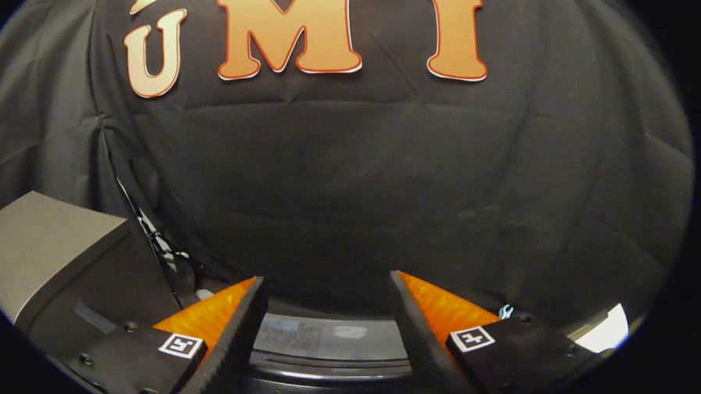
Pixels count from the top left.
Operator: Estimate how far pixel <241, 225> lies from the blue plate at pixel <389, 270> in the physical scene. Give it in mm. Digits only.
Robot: No blue plate in this image.
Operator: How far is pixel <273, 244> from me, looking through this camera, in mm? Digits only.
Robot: 833
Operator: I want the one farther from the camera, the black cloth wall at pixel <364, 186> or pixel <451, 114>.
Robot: black cloth wall at pixel <364, 186>
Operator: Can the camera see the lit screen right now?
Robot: Nope.
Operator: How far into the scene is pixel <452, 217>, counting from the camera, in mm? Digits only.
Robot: 705
